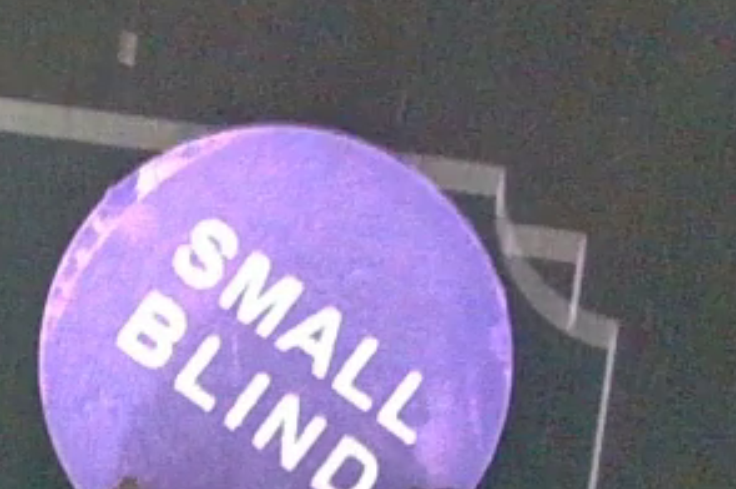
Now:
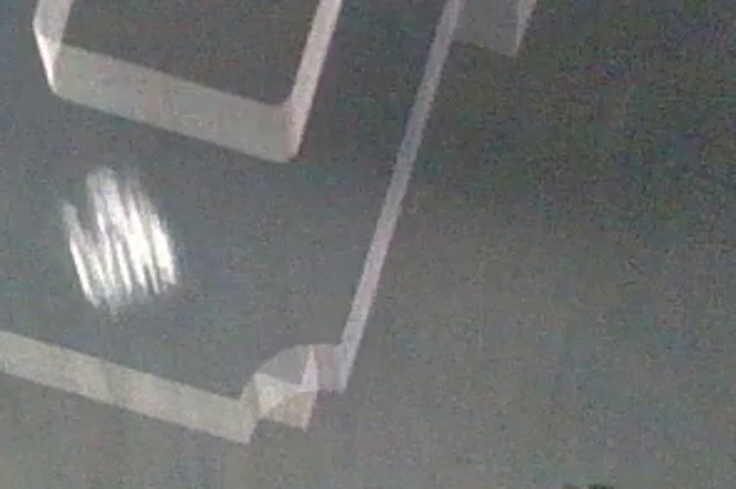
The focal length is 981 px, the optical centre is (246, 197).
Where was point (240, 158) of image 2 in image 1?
out of view
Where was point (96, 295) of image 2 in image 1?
out of view
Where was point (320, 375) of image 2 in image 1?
out of view
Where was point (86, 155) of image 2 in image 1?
out of view
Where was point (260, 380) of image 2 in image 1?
out of view
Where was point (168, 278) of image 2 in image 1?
out of view
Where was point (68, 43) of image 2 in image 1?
out of view
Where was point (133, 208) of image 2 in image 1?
out of view
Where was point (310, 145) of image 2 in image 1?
out of view
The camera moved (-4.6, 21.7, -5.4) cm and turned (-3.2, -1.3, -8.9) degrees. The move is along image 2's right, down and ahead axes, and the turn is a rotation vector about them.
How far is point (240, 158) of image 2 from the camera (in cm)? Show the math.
Match in image 1: out of view, so can't triangulate
Depth by eye ≈ 16.9 cm
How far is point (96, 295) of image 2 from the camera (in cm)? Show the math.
Match in image 1: out of view, so can't triangulate
Depth by eye ≈ 17.1 cm
